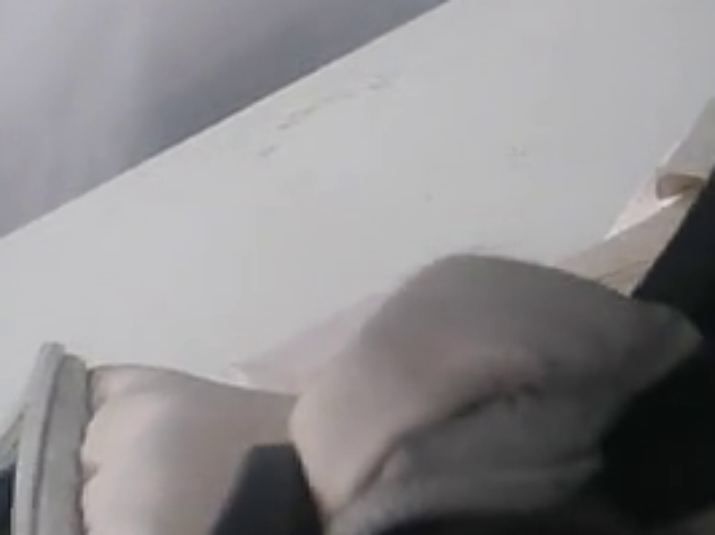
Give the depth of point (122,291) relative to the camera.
Point (122,291) sits about 581 millimeters away.
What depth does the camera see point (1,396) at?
The depth is 543 millimeters.
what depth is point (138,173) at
Depth: 657 millimeters.
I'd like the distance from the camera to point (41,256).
Close to 617 millimeters.
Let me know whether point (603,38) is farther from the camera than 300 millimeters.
Yes.
